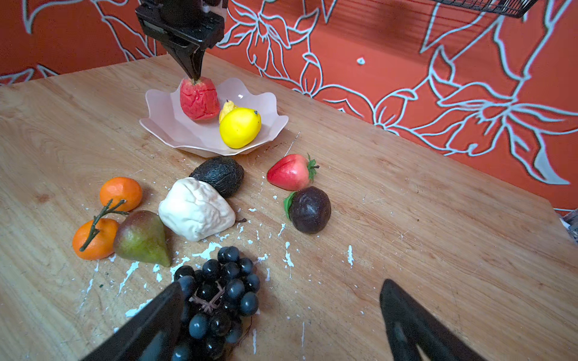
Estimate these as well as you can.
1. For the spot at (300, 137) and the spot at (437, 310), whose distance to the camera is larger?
I'd go with the spot at (300, 137).
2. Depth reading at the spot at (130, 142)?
Somewhere near 37.0 centimetres.
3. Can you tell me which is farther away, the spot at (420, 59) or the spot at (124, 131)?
The spot at (420, 59) is farther.
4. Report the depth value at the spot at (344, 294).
Maybe 25.2 centimetres.
